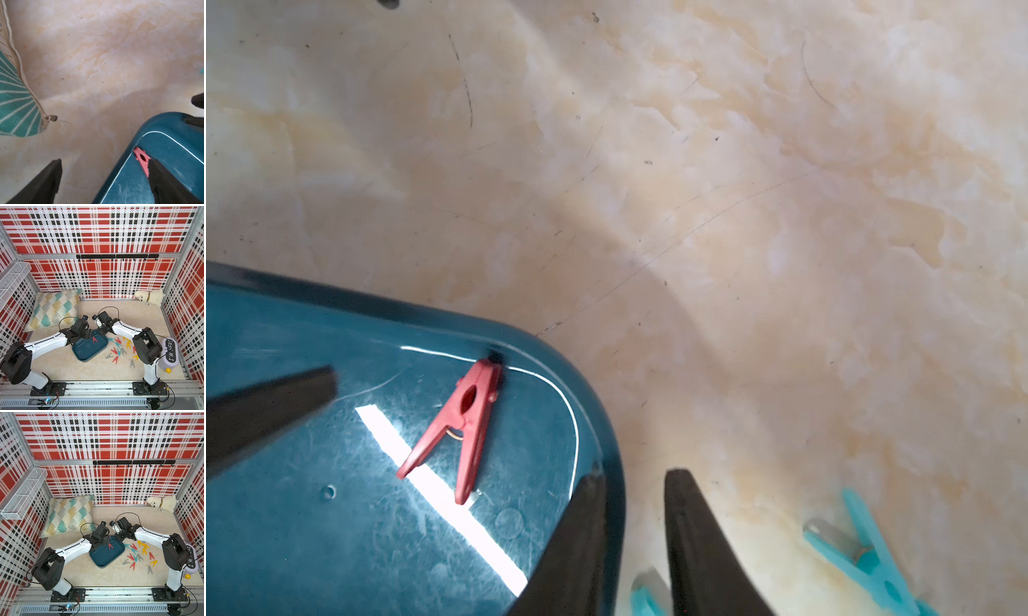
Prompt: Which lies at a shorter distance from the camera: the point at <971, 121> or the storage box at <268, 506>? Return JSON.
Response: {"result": "storage box at <268, 506>"}

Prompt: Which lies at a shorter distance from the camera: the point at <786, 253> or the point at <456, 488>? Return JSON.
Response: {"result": "point at <456, 488>"}

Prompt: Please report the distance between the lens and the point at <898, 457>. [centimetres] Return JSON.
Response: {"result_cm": 16.7}

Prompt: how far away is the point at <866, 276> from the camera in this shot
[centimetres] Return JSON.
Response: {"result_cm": 17.6}

